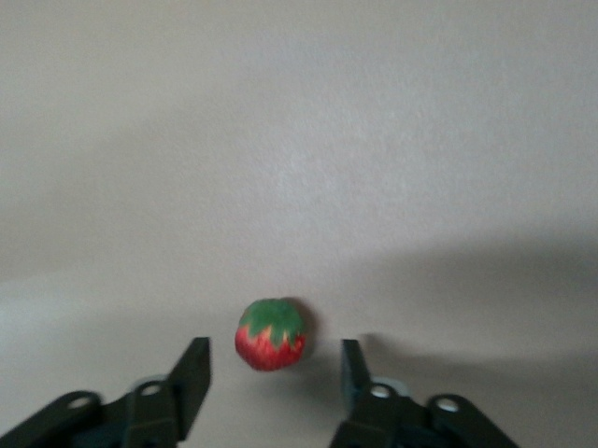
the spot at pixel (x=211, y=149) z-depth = 7.3 inches
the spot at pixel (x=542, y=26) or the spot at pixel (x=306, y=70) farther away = the spot at pixel (x=306, y=70)
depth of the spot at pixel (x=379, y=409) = 4.1 inches
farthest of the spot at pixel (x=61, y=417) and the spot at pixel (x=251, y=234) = the spot at pixel (x=251, y=234)
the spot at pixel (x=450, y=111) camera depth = 5.8 inches
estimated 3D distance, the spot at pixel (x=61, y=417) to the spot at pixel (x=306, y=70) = 6.2 inches
